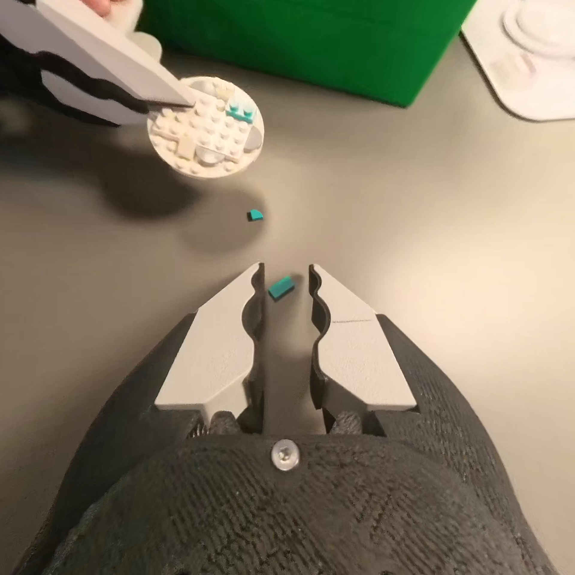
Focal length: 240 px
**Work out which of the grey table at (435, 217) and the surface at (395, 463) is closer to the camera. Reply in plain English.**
Between the grey table at (435, 217) and the surface at (395, 463), the lens is nearest to the surface at (395, 463).

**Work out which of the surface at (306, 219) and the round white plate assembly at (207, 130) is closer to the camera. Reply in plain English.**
Between the surface at (306, 219) and the round white plate assembly at (207, 130), the lens is nearest to the round white plate assembly at (207, 130).

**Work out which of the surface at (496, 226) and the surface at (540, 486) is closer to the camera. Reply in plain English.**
Between the surface at (496, 226) and the surface at (540, 486), the lens is nearest to the surface at (540, 486).

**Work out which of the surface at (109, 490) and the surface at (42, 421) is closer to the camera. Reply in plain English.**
Between the surface at (109, 490) and the surface at (42, 421), the lens is nearest to the surface at (109, 490).

